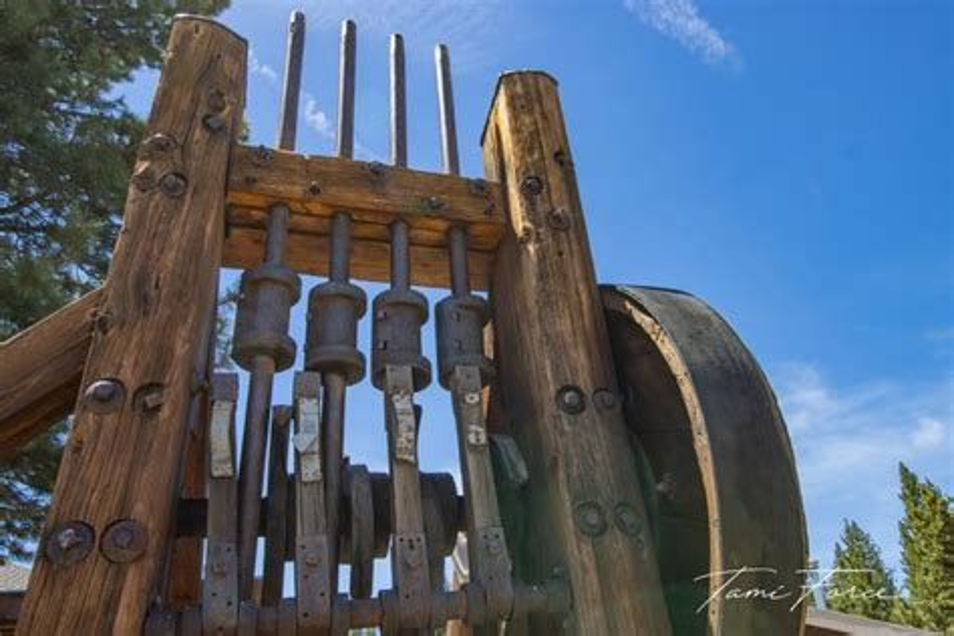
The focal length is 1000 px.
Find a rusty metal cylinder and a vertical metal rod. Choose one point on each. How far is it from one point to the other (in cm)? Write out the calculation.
Rusty metal cylinder: pixel (266, 314), depth ≈ 372.5 cm
Vertical metal rod: pixel (264, 363), depth ≈ 367.4 cm
Difference across the image ≈ 17.7 cm
Depth difference = 372.5 - 367.4 = 5.1 cm
Distance = sqrt(difference across the image^2 + depth difference^2) = sqrt(17.7^2 + 5.1^2) = 18.4 cm
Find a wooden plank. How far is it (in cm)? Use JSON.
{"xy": [363, 212], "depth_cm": 404.8}
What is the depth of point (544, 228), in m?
3.93
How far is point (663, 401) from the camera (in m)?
3.68
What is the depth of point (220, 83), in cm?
402.1
